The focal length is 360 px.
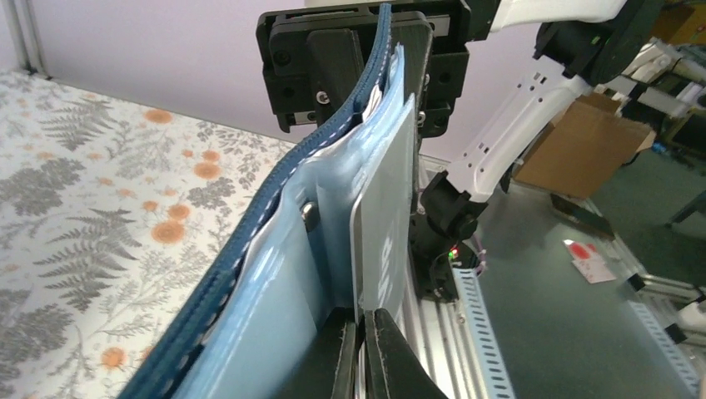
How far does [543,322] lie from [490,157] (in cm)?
30.1

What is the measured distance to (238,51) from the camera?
0.696m

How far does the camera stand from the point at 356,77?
14.3cm

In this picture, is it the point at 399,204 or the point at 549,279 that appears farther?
the point at 549,279

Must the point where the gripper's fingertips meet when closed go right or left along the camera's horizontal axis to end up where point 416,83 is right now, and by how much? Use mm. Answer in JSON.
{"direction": "right", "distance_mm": 23}

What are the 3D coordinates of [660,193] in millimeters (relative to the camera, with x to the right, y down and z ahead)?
(2834, -48, 3297)

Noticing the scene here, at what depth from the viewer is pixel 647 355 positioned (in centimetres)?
59.4

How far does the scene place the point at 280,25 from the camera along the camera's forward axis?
159 mm

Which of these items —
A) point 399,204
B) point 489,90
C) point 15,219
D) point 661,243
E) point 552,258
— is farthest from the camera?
point 661,243

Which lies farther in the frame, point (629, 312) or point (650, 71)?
point (650, 71)

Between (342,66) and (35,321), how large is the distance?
424mm

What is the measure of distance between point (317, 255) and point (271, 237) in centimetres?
1.7

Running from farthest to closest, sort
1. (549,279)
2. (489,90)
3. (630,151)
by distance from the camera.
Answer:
(630,151)
(489,90)
(549,279)

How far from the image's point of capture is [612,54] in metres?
0.378

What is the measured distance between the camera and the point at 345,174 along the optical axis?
0.082m

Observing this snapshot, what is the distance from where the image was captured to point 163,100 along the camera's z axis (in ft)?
2.465

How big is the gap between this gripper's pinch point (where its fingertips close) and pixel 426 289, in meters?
0.472

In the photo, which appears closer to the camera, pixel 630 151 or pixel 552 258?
pixel 552 258

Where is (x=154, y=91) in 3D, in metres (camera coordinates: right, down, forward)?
(-0.413, -0.220, 0.738)

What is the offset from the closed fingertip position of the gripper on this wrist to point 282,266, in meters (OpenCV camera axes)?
(-0.016, -0.021, -0.023)

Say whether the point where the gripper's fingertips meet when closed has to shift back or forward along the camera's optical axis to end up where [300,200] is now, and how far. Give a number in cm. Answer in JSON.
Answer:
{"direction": "back", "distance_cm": 1.7}

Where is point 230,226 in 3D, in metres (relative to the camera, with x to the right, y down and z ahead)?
(-0.183, 0.041, 0.530)

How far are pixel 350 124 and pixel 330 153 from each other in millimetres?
11

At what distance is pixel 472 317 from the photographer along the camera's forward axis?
1.762ft

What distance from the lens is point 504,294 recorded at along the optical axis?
1.961 ft

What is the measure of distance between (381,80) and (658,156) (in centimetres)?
533.2

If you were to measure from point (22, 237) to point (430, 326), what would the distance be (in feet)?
1.721
